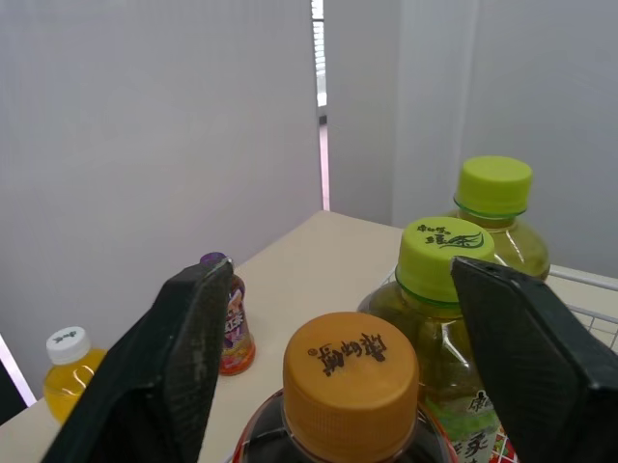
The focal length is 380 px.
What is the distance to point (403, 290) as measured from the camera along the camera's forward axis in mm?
133

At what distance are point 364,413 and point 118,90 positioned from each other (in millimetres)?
614

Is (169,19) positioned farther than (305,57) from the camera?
No

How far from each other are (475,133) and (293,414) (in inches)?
34.55

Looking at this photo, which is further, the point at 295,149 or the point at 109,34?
the point at 295,149

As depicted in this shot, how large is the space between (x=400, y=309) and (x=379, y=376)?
58 millimetres

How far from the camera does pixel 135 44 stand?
21.83 inches

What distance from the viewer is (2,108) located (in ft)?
1.50

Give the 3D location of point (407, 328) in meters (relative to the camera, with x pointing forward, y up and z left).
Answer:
(0.130, -0.033, -0.033)

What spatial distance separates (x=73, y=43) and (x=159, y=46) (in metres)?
0.13

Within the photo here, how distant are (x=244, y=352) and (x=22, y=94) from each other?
0.42 meters

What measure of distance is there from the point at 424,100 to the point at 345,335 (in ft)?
2.83

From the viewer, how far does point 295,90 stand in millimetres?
854

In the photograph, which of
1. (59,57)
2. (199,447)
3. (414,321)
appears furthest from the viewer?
(59,57)

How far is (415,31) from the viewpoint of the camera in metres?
0.81

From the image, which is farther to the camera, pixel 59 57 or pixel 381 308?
pixel 59 57

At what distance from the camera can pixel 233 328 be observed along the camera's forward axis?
16.83 inches

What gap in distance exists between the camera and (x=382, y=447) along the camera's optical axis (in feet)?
0.25

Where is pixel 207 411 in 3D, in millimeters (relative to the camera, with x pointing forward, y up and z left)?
(75, -36, 21)

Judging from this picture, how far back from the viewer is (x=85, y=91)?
52.0cm

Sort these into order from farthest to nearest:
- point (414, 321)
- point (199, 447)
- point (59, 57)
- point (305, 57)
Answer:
point (305, 57) → point (59, 57) → point (414, 321) → point (199, 447)

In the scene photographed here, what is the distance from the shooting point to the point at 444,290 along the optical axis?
120mm

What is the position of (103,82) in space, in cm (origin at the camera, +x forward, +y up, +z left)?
(53.6, 21.4, 29.5)
